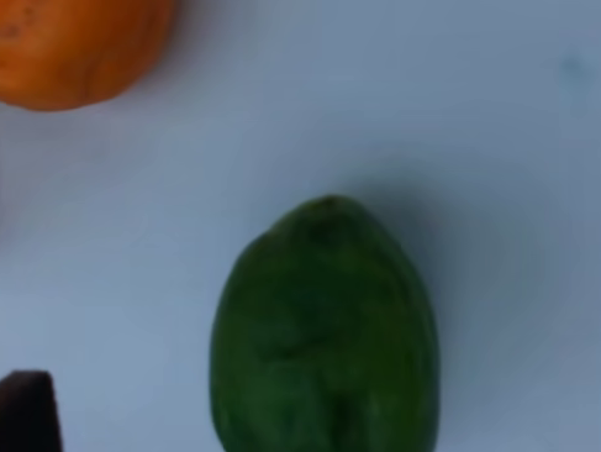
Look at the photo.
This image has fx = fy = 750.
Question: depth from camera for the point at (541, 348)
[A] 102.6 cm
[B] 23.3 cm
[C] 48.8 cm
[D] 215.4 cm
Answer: [B] 23.3 cm

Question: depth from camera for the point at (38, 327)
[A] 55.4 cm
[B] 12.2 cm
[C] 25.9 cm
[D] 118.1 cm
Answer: [C] 25.9 cm

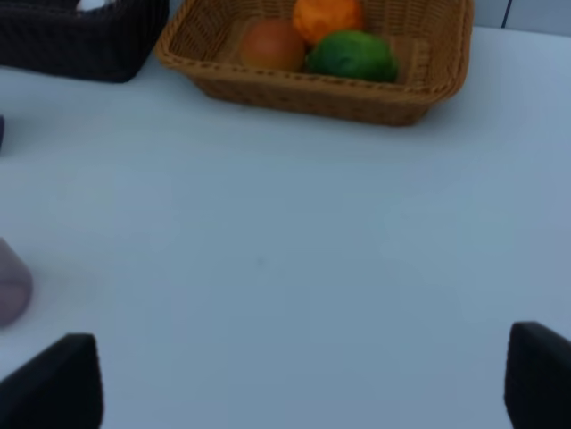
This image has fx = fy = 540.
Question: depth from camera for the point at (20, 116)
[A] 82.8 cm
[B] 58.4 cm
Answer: [B] 58.4 cm

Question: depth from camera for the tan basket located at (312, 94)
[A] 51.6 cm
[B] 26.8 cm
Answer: [A] 51.6 cm

